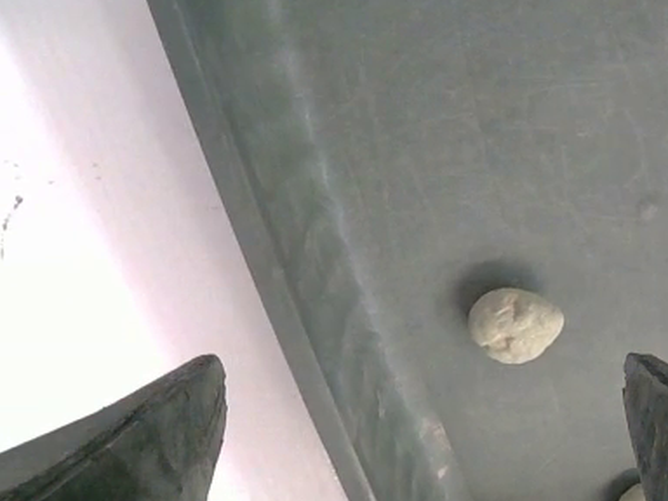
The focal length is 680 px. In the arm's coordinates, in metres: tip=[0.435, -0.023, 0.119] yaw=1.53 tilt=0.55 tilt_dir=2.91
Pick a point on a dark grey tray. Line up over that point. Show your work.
Dark grey tray: pixel (623, 94)
Where the gripper would land: (393, 247)
Error right in the image ≈ 0.082 m
Error up in the image ≈ 0.052 m
Image right, in the arm's axes = (cos(yaw), sin(yaw)) = (cos(1.53), sin(1.53)) = (0.041, 0.999)
Image up, in the arm's axes = (-sin(yaw), cos(yaw)) = (-0.999, 0.041)
Move = error right × image right + error up × image up = 0.082 × (0.041, 0.999) + 0.052 × (-0.999, 0.041) = (-0.049, 0.084) m
New position = tip + move = (0.435, -0.023) + (-0.049, 0.084) = (0.386, 0.061) m
Distance to move = √((-0.049)² + 0.084²) = 0.097 m
Lined up before the move (within 0.02 m)? 0.097 ≥ 0.02, so no
